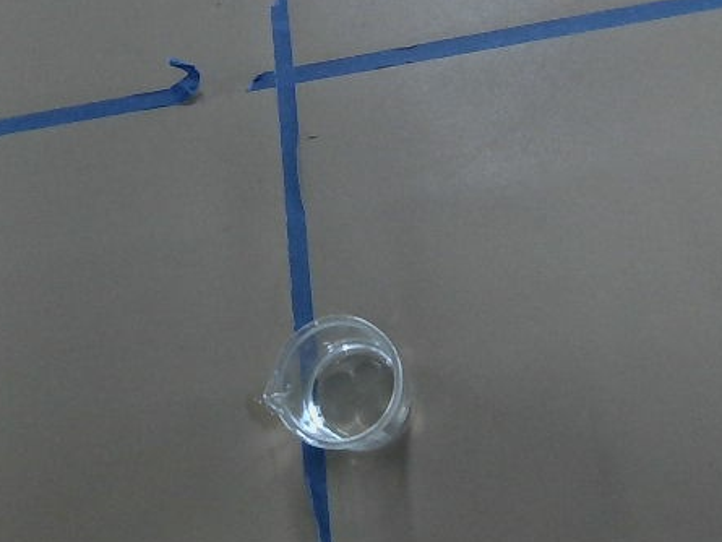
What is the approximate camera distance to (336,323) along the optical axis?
0.352 metres

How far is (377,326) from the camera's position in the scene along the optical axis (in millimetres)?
350

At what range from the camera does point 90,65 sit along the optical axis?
41.3 centimetres

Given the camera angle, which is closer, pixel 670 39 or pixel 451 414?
pixel 451 414

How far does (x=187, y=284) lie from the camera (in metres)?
0.370

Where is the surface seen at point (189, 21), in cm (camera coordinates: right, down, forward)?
(-9.5, -13.8, 41.0)

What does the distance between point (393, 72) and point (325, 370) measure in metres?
0.156

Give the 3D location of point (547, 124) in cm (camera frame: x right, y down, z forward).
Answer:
(9.2, -7.2, 36.2)

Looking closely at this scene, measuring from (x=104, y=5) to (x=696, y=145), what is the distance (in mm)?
327

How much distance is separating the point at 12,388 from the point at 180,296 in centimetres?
9.2

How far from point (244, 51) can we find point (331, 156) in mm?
82

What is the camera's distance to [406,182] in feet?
1.201

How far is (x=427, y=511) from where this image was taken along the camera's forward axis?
0.326 m

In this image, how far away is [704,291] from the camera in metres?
0.331

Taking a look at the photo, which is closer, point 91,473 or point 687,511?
point 687,511

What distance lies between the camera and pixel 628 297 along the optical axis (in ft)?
1.100

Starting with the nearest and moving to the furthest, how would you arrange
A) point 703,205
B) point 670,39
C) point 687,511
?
1. point 687,511
2. point 703,205
3. point 670,39

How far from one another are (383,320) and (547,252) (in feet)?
0.270

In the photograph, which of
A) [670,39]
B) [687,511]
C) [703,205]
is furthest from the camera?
[670,39]

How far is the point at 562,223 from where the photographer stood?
0.349 metres

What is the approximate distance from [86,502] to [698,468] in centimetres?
26.7

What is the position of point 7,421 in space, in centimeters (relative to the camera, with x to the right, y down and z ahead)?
(-16.8, 7.1, 36.6)

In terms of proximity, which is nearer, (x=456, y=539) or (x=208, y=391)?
(x=456, y=539)
